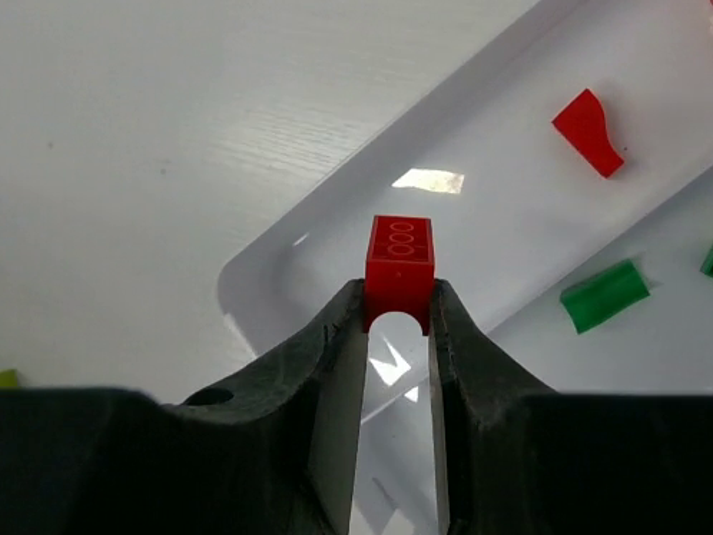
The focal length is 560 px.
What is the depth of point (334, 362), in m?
0.091
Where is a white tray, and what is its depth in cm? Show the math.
Location: (630, 32)
Endpoints: (487, 46), (626, 229)
Size in the image = √((626 - 487)² + (229 - 46)²) = 230 px
Physical size ≈ 9.3 cm
Depth = focal length · physical size / size in the image = 560 · 9.3 / 230 = 22.6 cm
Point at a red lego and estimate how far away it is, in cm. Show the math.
Location: (401, 255)
Endpoints: (365, 272), (433, 276)
Size in the image = √((433 - 365)² + (276 - 272)²) = 68 px
Physical size ≈ 1.6 cm
Depth = focal length · physical size / size in the image = 560 · 1.6 / 68 = 13.2 cm
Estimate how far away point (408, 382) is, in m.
0.081
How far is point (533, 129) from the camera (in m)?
0.240
